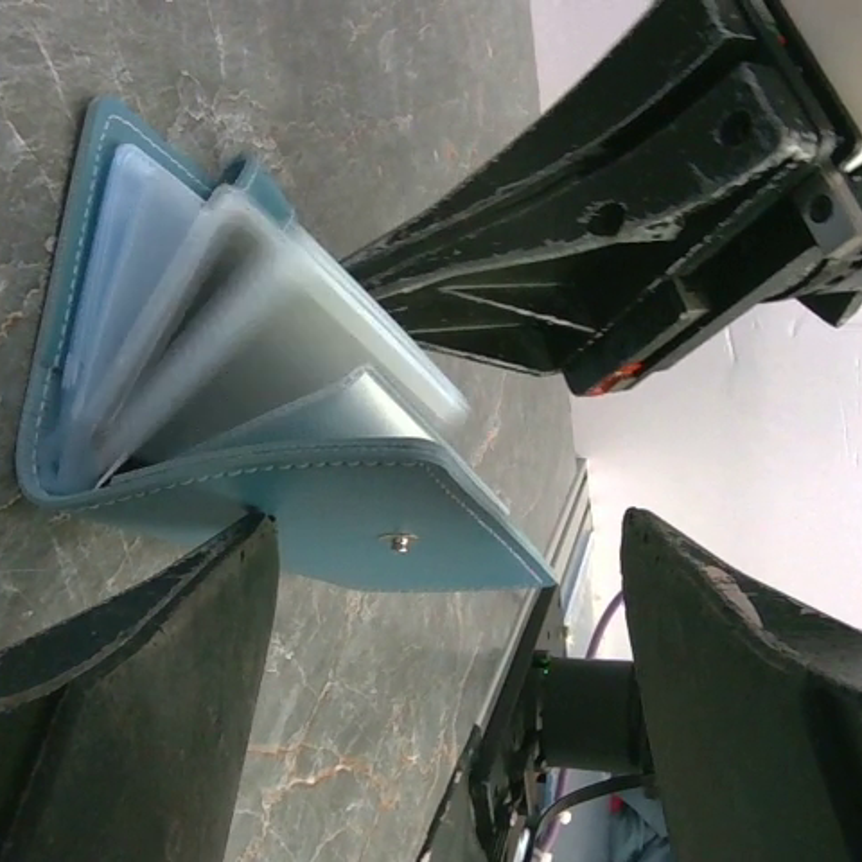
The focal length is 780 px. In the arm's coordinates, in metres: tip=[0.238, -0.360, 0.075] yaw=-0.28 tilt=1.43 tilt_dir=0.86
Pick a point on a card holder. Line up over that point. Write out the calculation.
Card holder: pixel (340, 466)
Spot straight below the gripper: (445, 530)
Offset right in the picture ≈ -0.033 m
Offset up in the picture ≈ 0.007 m
Picture right, in the arm's axes = (cos(yaw), sin(yaw)) = (cos(-0.28), sin(-0.28)) = (0.961, -0.276)
Picture up, in the arm's axes = (-sin(yaw), cos(yaw)) = (0.276, 0.961)
Move = offset right × picture right + offset up × picture up = -0.033 × (0.961, -0.276) + 0.007 × (0.276, 0.961) = (-0.030, 0.016) m
Goal = tip + move = (0.238, -0.360) + (-0.030, 0.016) = (0.208, -0.344) m
Length of the move = √((-0.030)² + 0.016²) = 0.034 m
Lined up before moving (within 0.02 m)? 0.034 ≥ 0.02, so no
